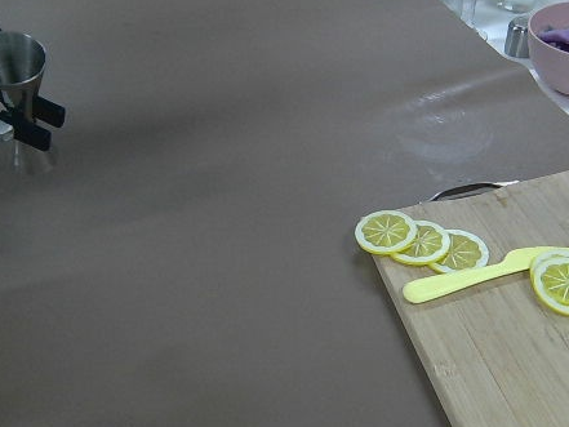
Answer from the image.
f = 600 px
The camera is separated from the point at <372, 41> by 89.1 centimetres.
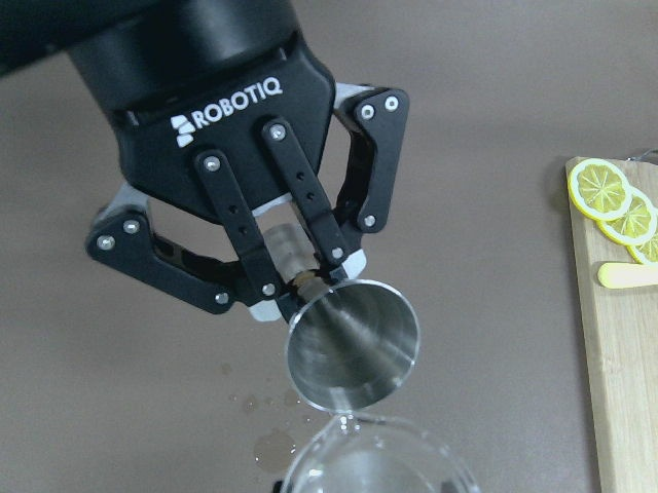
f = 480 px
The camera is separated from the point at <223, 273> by 20.1 centimetres.
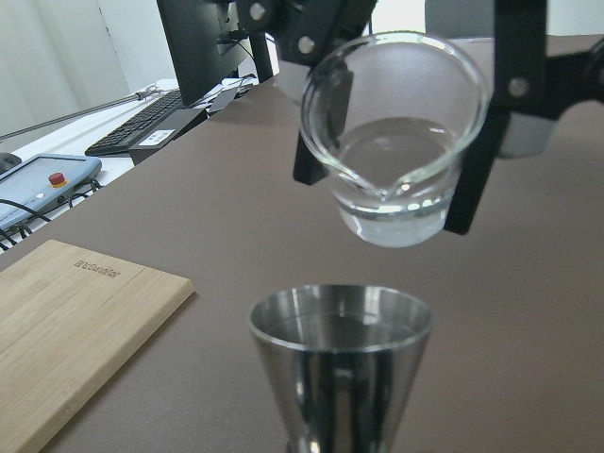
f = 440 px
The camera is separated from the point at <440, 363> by 34.6 centimetres.
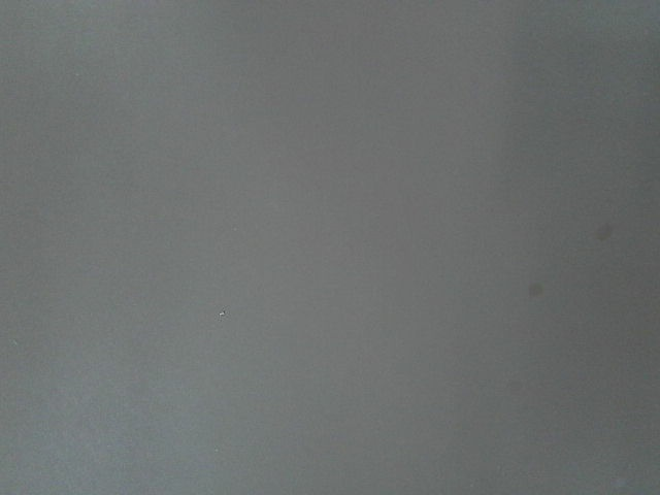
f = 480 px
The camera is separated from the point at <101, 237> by 36.1 centimetres.
